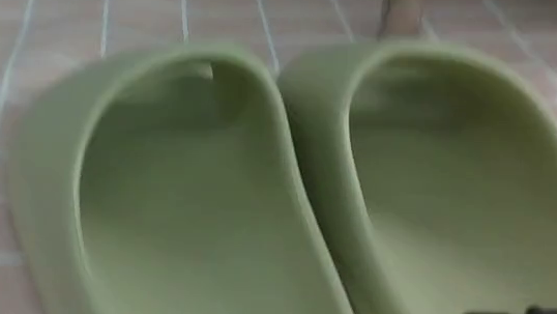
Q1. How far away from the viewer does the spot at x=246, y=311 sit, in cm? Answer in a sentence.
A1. The camera is separated from the spot at x=246, y=311 by 32.3 centimetres.

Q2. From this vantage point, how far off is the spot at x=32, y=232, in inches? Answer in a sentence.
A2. In camera coordinates, the spot at x=32, y=232 has a depth of 13.4 inches.

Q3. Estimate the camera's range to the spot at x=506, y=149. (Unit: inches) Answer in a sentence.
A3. The spot at x=506, y=149 appears at a camera distance of 15.4 inches.

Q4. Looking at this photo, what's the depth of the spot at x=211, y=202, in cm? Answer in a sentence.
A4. Seen from the camera, the spot at x=211, y=202 lies at a depth of 37.0 centimetres.

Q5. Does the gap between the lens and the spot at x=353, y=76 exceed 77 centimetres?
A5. no

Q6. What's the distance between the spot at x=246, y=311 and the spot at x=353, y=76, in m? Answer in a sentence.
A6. The segment joining the spot at x=246, y=311 and the spot at x=353, y=76 has a length of 0.094 metres.

